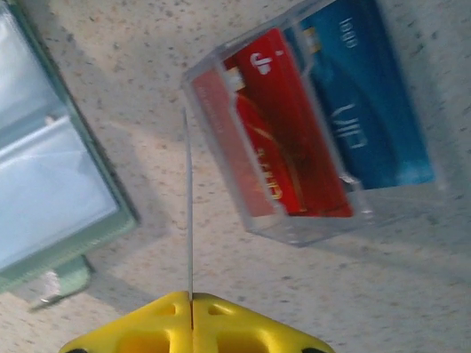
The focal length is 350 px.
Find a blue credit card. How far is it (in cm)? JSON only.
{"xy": [357, 79], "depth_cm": 14.7}
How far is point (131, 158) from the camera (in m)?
0.209
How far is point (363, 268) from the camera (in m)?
0.219
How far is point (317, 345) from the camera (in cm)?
6.3
